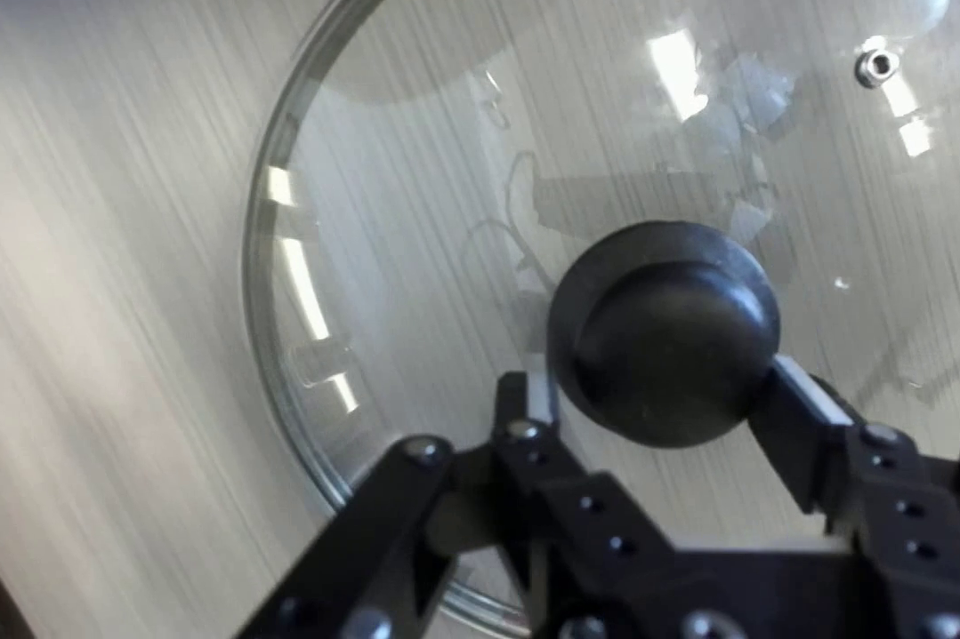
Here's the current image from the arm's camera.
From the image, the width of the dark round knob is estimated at 5.5cm.
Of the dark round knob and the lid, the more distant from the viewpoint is the lid.
